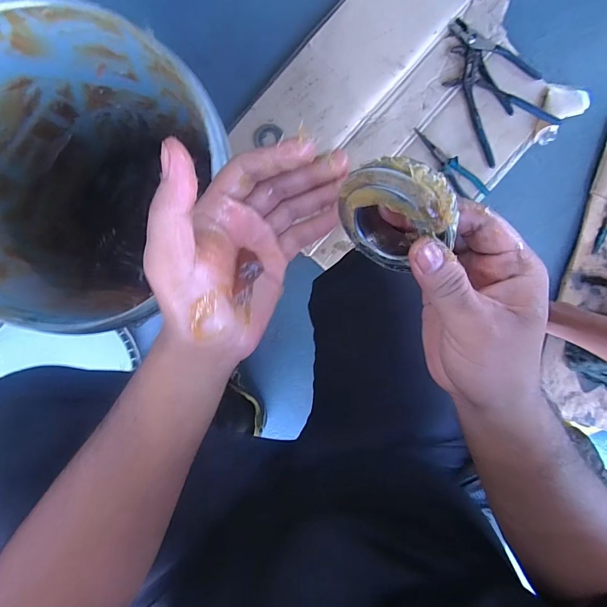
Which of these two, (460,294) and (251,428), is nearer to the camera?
(460,294)

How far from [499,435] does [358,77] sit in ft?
2.304

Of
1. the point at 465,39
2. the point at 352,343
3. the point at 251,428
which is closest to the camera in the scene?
the point at 352,343

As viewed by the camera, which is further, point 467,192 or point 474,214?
point 467,192

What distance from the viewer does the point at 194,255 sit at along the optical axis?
189 mm

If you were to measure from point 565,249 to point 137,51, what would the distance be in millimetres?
821

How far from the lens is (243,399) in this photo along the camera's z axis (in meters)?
0.625

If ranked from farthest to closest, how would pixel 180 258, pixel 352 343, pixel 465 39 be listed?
pixel 465 39
pixel 352 343
pixel 180 258

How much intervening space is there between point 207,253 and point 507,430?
0.210 m

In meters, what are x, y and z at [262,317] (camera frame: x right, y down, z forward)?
(-0.028, 0.010, 0.249)

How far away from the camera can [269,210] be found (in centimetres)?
25.2

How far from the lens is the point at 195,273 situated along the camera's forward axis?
0.618ft

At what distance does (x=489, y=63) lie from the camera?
2.399 ft

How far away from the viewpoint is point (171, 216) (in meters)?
0.178

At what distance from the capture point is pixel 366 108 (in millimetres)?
705

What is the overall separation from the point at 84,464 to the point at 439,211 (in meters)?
0.257

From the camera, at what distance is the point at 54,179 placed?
534mm

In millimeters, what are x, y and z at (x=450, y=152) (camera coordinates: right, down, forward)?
(299, -308, 729)

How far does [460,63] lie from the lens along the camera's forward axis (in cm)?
70.9

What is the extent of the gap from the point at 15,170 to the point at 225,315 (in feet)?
1.538

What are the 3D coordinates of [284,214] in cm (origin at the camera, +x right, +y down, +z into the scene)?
(-1.3, -6.3, 25.5)

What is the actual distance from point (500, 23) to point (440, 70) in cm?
15.1

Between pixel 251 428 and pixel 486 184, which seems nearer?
pixel 251 428
